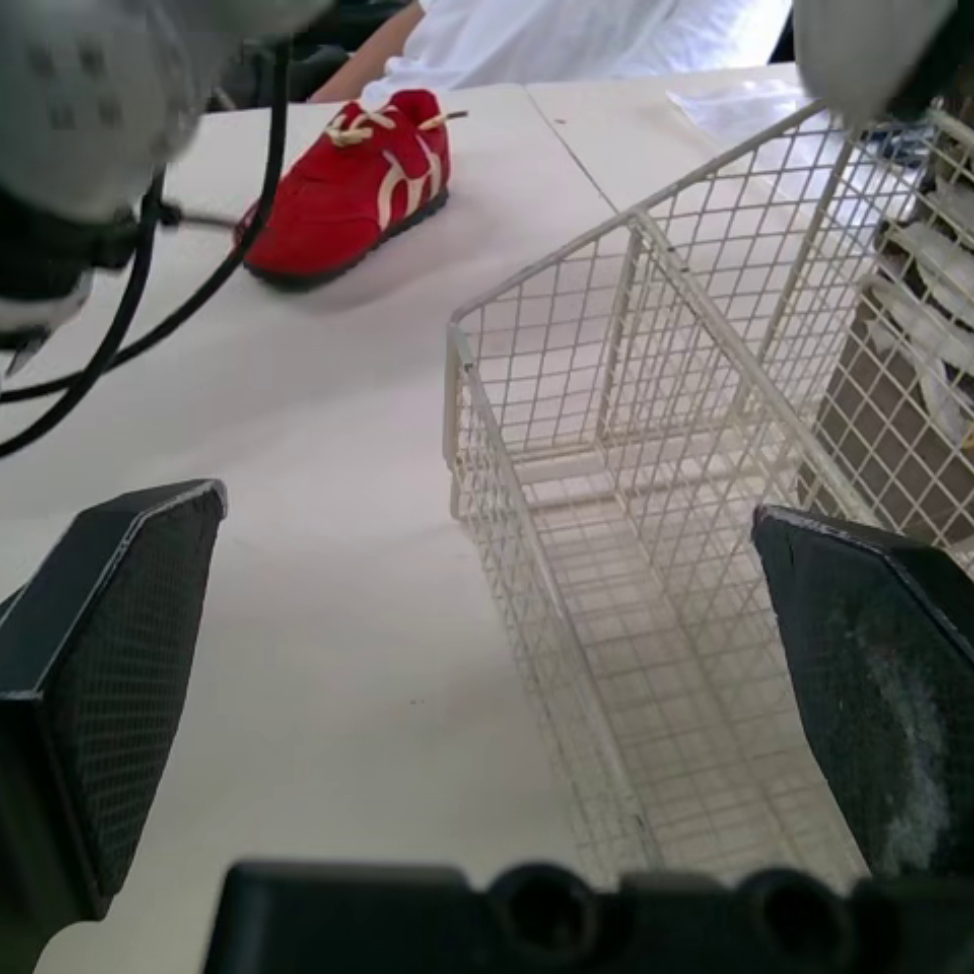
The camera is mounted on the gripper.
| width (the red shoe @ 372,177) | 6.8 centimetres |
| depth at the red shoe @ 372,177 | 47.6 centimetres |
